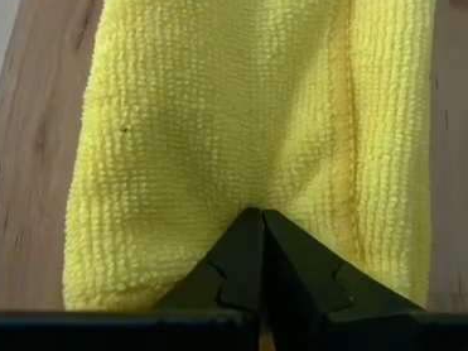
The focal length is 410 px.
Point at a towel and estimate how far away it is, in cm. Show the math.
Location: (256, 96)
Edges: (82, 113), (427, 123)
Size in pixels = sqrt((427 - 82)^2 + (123 - 113)^2) = 345 px
Actual size: about 8.6 cm
Distance = focal length * actual size / size in pixels = 410 * 8.6 / 345 = 10.2 cm
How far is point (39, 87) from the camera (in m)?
0.129
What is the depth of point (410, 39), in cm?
10.7
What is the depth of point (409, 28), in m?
0.108
